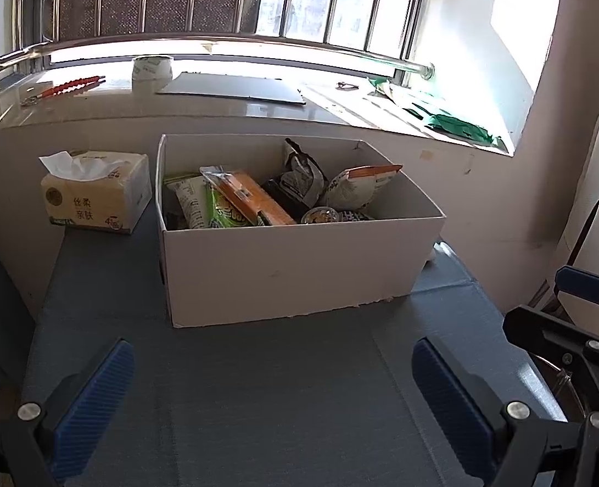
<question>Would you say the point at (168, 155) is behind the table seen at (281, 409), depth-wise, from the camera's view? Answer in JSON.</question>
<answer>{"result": true}</answer>
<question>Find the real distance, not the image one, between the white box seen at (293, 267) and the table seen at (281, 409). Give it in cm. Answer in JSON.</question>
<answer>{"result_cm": 12.8}</answer>
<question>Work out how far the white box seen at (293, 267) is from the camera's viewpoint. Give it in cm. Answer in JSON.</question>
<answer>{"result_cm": 30.3}</answer>
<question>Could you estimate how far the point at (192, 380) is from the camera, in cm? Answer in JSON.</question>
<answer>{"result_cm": 27.1}</answer>
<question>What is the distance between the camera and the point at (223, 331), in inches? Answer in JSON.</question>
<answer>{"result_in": 12.6}</answer>
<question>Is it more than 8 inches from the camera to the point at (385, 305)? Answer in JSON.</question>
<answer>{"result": true}</answer>
